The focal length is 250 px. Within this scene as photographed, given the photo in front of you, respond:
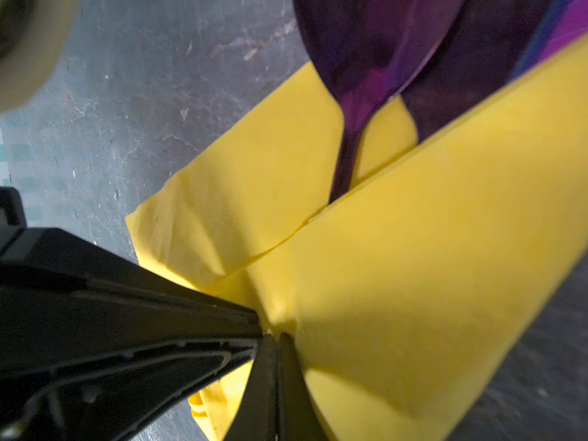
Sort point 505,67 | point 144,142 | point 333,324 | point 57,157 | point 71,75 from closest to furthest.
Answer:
point 505,67
point 333,324
point 144,142
point 71,75
point 57,157

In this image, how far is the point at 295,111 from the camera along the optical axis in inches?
2.93

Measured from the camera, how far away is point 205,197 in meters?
0.105

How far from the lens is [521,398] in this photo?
0.203 ft

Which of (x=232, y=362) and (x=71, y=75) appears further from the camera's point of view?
(x=71, y=75)

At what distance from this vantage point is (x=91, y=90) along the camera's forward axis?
14.8 cm

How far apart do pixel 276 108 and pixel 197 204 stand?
5.5cm

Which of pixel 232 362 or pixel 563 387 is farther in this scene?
pixel 232 362

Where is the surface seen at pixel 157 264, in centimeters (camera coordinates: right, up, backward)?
(-7.7, -2.3, -13.5)

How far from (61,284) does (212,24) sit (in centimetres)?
9.3

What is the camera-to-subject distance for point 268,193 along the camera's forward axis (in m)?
0.086

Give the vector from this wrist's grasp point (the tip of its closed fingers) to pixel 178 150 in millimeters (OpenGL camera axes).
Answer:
(-47, 78, -16)

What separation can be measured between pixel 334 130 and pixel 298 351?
0.229 ft

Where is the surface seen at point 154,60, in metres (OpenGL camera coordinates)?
(-0.066, 0.070, -0.108)

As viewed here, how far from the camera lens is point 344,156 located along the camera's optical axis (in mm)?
68

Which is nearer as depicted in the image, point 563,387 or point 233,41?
point 563,387

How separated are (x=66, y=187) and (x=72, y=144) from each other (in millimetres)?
51

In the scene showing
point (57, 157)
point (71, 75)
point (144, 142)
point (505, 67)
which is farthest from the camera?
point (57, 157)

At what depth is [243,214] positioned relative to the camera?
94 millimetres

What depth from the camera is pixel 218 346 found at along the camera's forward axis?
0.086 m

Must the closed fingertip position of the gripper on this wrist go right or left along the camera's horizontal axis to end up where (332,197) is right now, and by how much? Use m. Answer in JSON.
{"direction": "right", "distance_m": 0.019}

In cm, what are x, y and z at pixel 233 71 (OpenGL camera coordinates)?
(-2.2, 5.0, -8.5)

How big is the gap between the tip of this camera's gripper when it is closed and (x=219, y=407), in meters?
0.051

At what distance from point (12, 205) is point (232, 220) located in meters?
0.081

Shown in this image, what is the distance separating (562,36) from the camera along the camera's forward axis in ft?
0.150

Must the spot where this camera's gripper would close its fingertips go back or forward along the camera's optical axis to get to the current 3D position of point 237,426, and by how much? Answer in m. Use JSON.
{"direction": "back", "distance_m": 0.038}
